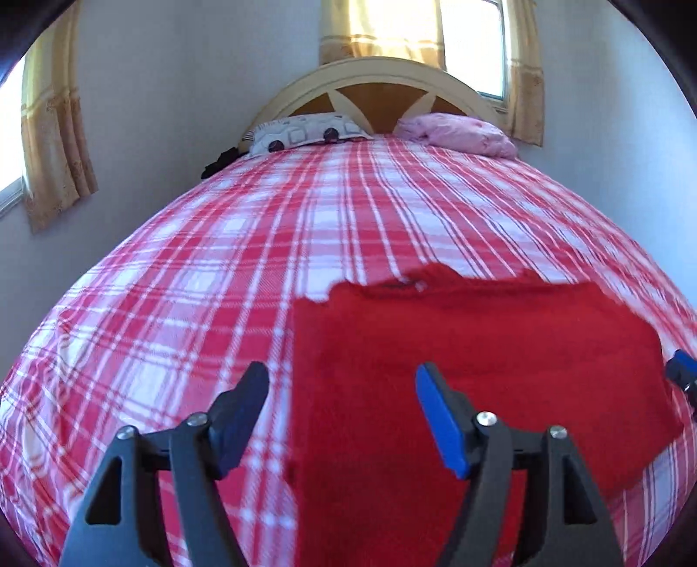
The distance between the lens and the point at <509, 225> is 42.0 centimetres.
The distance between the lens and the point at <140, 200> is 115.1 centimetres.
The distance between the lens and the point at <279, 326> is 25.8 centimetres.
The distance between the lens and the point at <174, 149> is 135.2 centimetres.
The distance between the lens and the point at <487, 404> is 17.5 centimetres.
